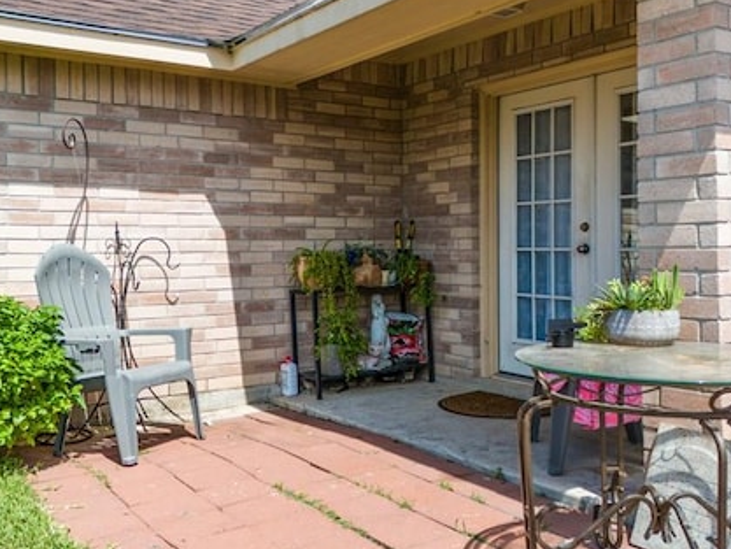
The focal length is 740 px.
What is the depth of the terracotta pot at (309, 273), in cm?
513.7
